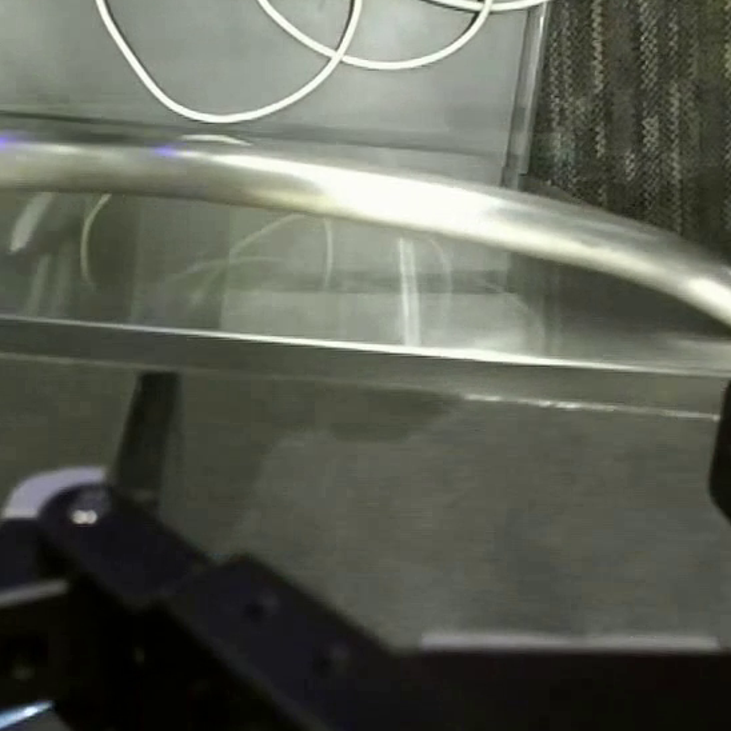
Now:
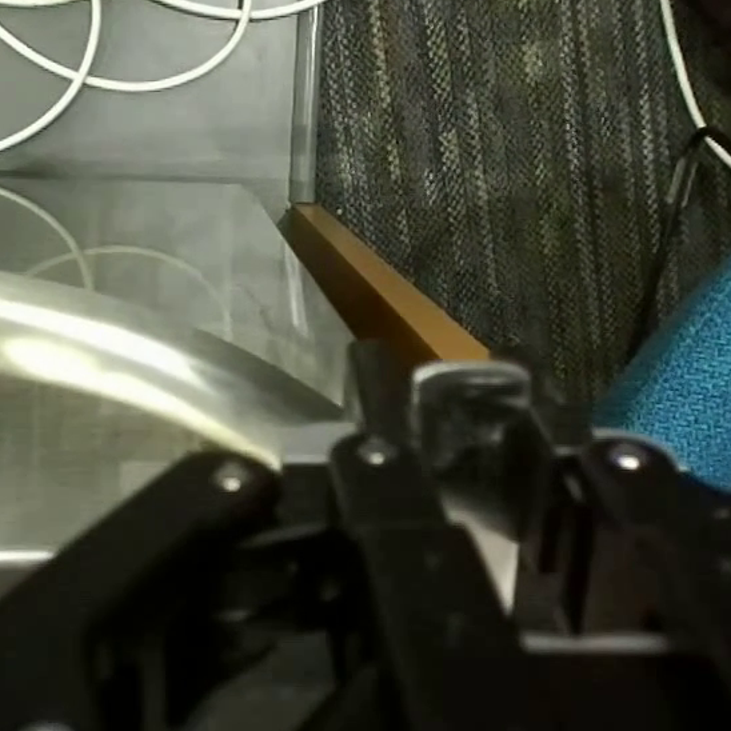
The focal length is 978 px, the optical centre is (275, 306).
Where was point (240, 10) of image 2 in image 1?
[482, 3]
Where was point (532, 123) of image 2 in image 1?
[727, 113]
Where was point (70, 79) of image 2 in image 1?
[329, 57]
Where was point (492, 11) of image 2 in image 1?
[701, 12]
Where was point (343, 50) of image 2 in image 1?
[565, 41]
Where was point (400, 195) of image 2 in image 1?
[603, 171]
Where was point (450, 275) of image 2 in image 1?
hidden
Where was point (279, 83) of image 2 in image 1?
[506, 68]
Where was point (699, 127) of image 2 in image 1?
out of view
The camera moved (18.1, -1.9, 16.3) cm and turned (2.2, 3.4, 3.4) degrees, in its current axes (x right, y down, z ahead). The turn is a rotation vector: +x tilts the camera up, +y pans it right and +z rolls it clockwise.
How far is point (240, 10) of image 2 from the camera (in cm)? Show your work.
In image 1: (482, 3)
Lens distortion: small
Corrected for the turn = (482, 3) rotated by (-2.2, -3.4, -3.4) degrees = (403, 37)
Parallax in x = 403 - 240 = 163 px
Pixels from centre = 403 - 275 = 128 px
Depth = (focal length × move right - pixels from centre × move ahead) / parallax = (978 × 18.1 - 128 × 16.3) / 163 = (17701.8 - 2086.4) / 163 = 15615.4 / 163 = 95.8 cm
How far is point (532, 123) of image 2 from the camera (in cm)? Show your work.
In image 1: (727, 113)
Lens distortion: small
Corrected for the turn = (727, 113) rotated by (-2.2, -3.4, -3.4) degrees = (645, 132)
Parallax in x = 645 - 532 = 113 px
Pixels from centre = 645 - 275 = 370 px
Depth = (focal length × move right - pixels from centre × move ahead) / parallax = (978 × 18.1 - 370 × 16.3) / 113 = (17701.8 - 6031) / 113 = 11670.8 / 113 = 103.3 cm
